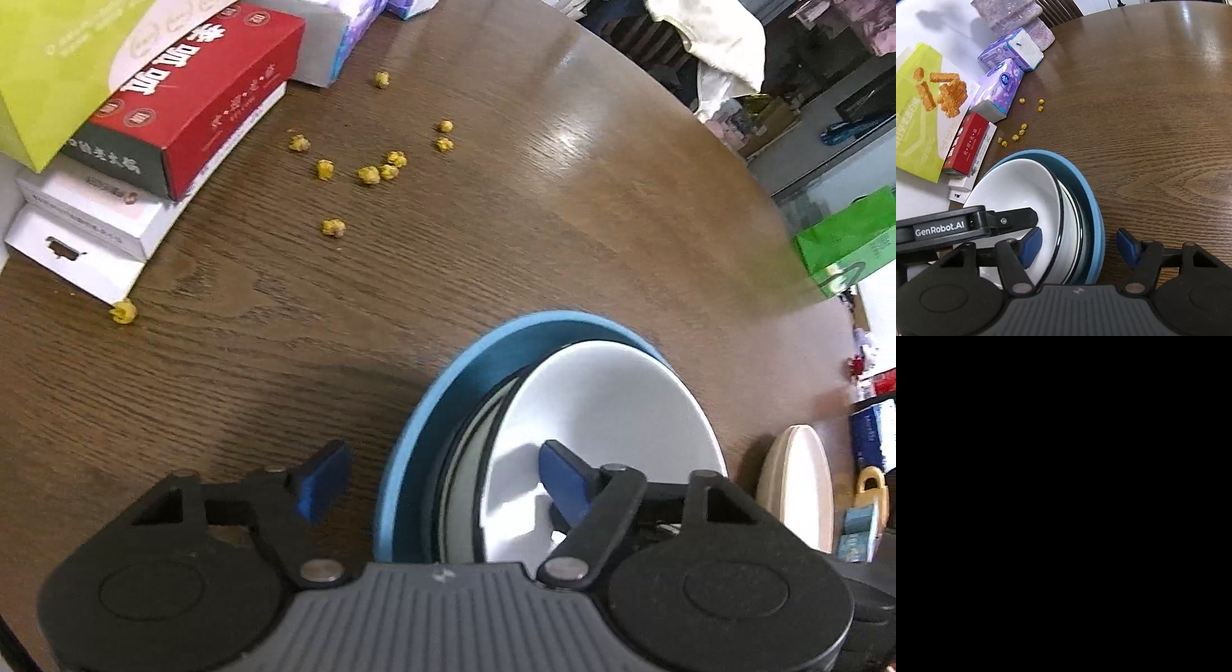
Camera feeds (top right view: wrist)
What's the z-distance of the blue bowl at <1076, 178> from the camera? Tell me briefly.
Estimated at 0.135m.
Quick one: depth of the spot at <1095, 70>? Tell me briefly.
0.306m, roughly.
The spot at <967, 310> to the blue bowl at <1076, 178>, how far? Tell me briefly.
~0.108m
